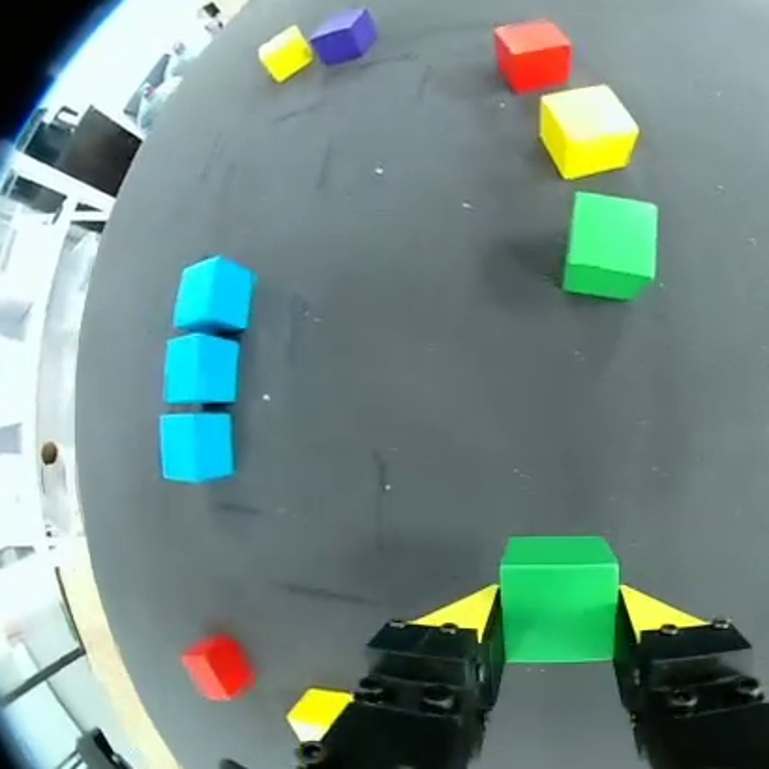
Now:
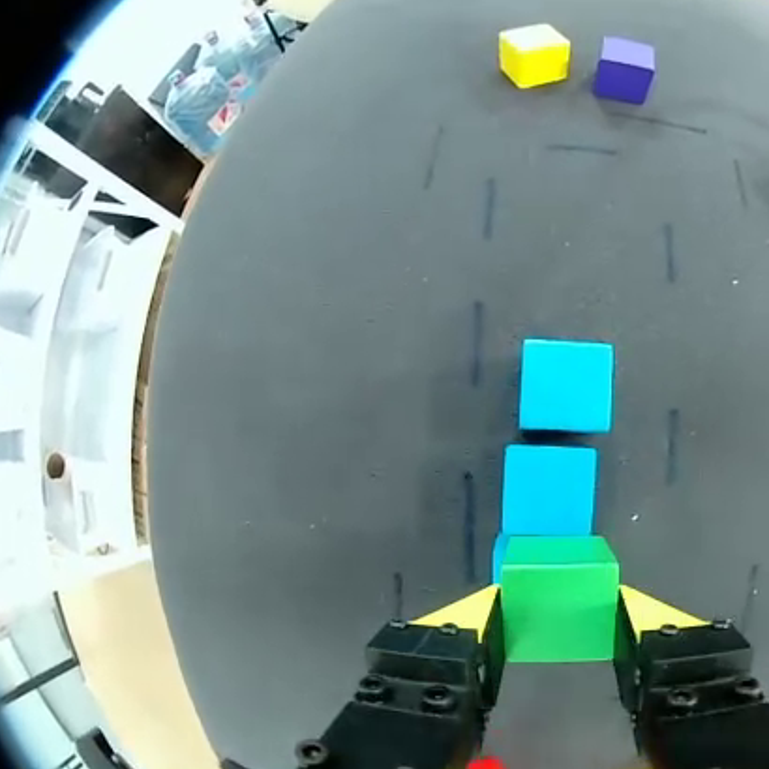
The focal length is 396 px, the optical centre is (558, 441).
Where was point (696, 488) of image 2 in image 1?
[311, 369]
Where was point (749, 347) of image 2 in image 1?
[377, 226]
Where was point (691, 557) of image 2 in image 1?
[310, 440]
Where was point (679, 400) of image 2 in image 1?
[303, 290]
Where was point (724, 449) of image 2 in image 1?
[338, 327]
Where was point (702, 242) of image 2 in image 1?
[357, 150]
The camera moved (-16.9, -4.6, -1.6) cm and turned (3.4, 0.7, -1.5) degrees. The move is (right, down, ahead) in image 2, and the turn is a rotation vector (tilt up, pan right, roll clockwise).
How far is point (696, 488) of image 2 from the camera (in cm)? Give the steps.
In image 1: (311, 369)
Lens distortion: too large to triangulate
Depth ≈ 16.3 cm
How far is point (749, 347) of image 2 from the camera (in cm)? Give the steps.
In image 1: (377, 226)
Lens distortion: too large to triangulate
Depth ≈ 16.5 cm
